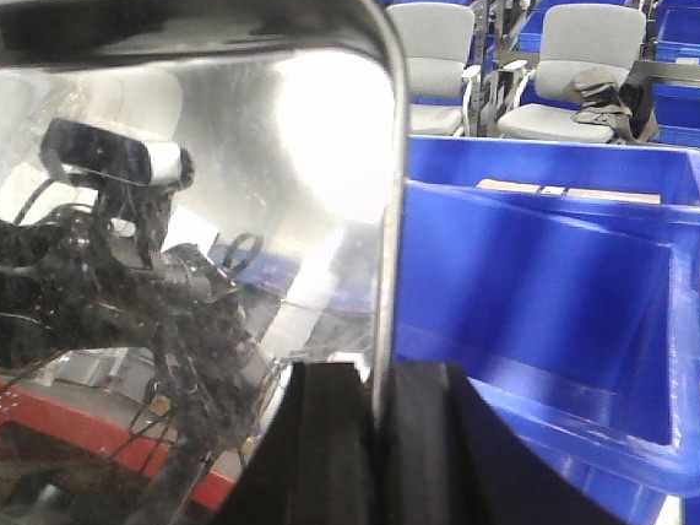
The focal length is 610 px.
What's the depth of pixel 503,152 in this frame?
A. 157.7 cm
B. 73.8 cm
B
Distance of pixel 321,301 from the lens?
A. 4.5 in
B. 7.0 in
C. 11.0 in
B
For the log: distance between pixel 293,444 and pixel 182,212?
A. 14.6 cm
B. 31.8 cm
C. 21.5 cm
A
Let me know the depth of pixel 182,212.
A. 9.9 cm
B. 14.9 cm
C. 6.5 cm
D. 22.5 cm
D
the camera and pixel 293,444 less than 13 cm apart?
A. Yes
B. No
A
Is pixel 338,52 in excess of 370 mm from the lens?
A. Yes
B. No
B
